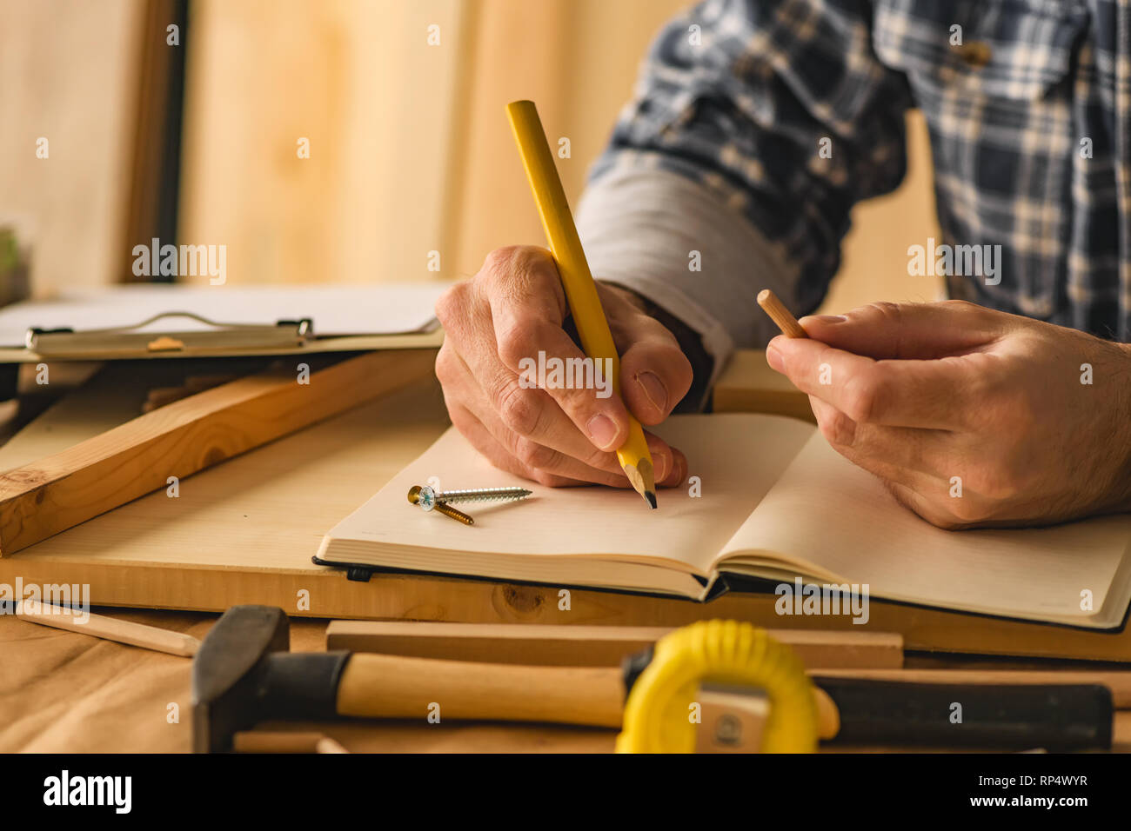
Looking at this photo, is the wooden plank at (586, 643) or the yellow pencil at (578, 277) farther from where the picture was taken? the yellow pencil
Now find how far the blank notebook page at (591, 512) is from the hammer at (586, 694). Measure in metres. ~0.109m
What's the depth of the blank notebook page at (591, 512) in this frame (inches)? ~22.1in
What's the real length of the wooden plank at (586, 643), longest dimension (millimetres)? ~185mm
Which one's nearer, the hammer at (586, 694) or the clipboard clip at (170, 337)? the hammer
